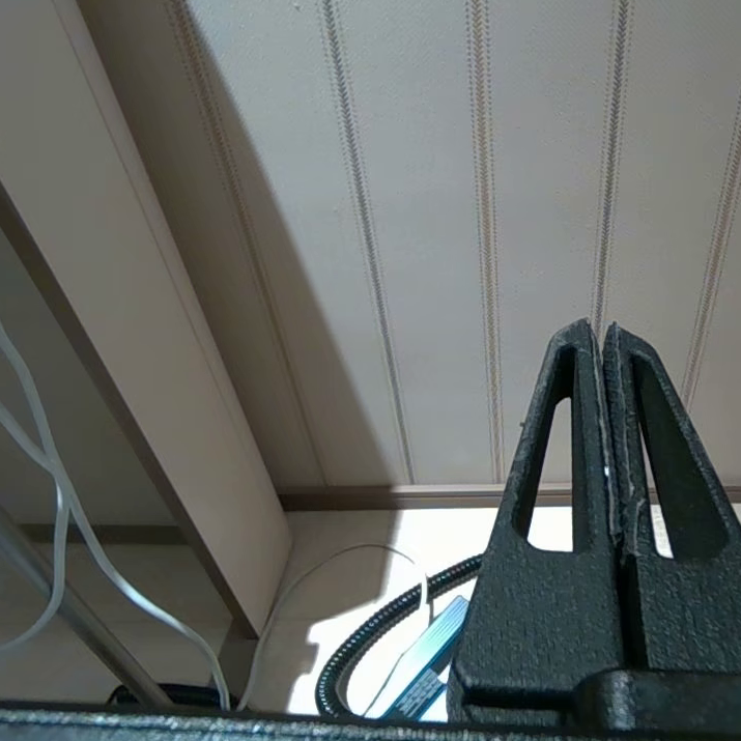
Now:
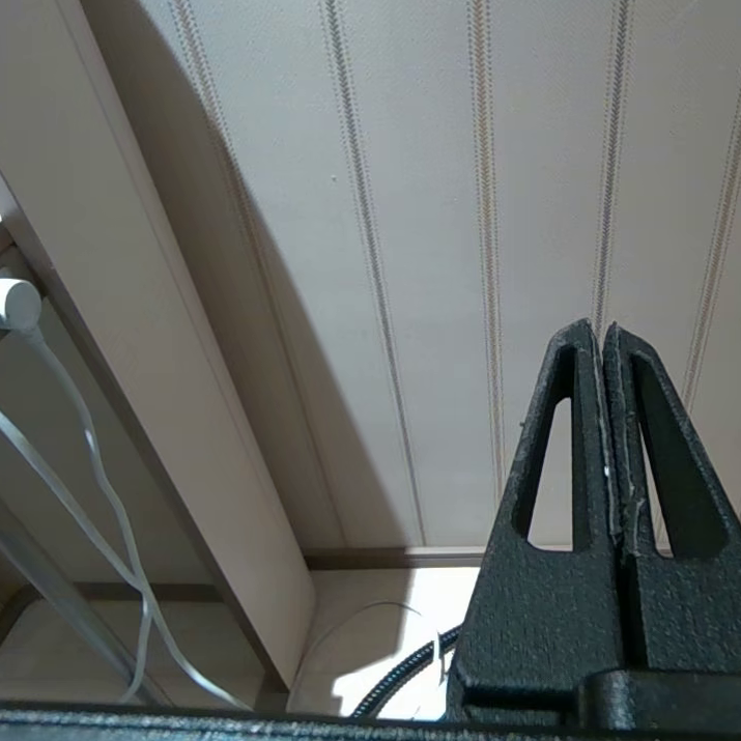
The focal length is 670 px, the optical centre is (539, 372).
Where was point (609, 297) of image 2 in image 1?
[621, 171]
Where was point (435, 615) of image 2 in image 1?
[423, 559]
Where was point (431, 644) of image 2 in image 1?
[418, 587]
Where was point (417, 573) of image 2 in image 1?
[404, 514]
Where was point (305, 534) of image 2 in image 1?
[280, 472]
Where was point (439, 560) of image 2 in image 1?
[429, 499]
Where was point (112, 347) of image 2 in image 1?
[21, 174]
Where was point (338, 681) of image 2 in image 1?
[314, 627]
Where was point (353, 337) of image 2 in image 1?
[328, 223]
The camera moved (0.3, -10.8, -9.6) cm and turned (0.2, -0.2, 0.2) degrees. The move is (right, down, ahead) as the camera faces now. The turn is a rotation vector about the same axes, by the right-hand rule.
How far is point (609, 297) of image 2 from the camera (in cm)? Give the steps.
Same point in image 1: (621, 171)
Lens distortion: small
Without the rotation = (621, 171) rotated by (-0.2, 0.2, -0.2) degrees = (623, 173)
Disparity in y = 173 - 297 = -124 px
Pixels from centre = 173 - 372 = -199 px
Depth = (focal length · move down - pixels from centre · move ahead) / disparity = (670 · (-10.8) - (-199) · (-9.6)) / (-124) = (-7236 - 1910.4) / (-124) = -9146.4 / (-124) = 73.8 cm
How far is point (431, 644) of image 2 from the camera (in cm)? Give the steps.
Same point in image 1: (418, 587)
Lens distortion: small
Without the rotation = (418, 587) rotated by (-0.2, 0.2, -0.2) degrees = (421, 590)
Disparity in y = 590 - 644 = -54 px
Pixels from centre = 590 - 372 = 218 px
Depth = (focal length · move down - pixels from centre · move ahead) / disparity = (670 · (-10.8) - 218 · (-9.6)) / (-54) = (-7236 - (-2092.8)) / (-54) = -5143.2 / (-54) = 95.2 cm
